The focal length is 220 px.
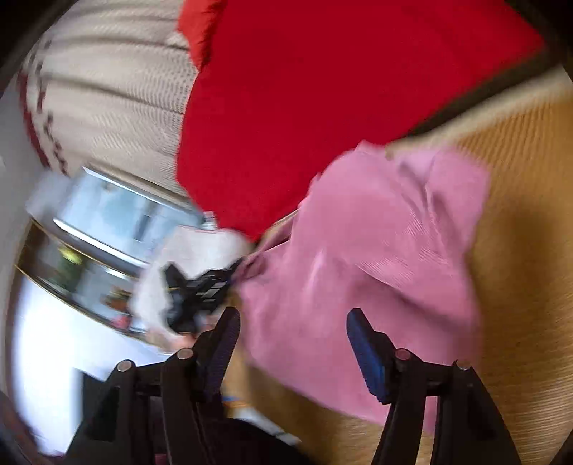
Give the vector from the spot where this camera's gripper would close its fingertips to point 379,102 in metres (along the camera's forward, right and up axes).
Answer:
(0.114, 0.127, 0.250)

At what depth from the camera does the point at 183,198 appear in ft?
4.436

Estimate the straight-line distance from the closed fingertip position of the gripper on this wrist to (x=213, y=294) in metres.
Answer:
0.287

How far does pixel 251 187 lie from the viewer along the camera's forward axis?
58.1 cm

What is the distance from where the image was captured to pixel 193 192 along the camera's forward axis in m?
0.876

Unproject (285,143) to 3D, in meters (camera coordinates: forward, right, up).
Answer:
(0.417, -0.008, 0.224)

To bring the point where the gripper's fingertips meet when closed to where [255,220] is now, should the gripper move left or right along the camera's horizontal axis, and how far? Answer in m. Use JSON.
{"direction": "left", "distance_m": 0.105}

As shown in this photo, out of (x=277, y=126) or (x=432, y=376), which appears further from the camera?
(x=277, y=126)

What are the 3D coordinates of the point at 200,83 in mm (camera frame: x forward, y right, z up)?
(444, -249, 470)

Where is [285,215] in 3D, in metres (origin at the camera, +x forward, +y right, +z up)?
(0.547, -0.012, 0.090)

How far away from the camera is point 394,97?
0.222 metres

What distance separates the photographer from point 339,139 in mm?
329

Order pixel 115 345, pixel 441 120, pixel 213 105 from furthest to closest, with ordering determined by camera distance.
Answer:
pixel 115 345 → pixel 213 105 → pixel 441 120

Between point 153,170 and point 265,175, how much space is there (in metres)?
1.025

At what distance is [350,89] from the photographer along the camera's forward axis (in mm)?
259

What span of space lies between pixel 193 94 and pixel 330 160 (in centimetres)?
48.9

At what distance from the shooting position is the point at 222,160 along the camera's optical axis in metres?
0.597

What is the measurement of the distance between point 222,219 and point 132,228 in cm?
85.9

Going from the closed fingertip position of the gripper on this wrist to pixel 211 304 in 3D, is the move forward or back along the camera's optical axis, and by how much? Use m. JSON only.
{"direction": "forward", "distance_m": 0.255}

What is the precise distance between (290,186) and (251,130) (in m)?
0.171

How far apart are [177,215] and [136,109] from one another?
790 mm

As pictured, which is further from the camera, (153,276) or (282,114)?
(153,276)

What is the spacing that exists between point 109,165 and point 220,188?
1.100 m

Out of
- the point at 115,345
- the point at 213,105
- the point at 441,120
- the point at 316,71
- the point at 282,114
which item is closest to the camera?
the point at 441,120

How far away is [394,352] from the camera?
2.91 inches

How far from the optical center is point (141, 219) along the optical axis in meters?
1.219

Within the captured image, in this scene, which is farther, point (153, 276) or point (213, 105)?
point (153, 276)
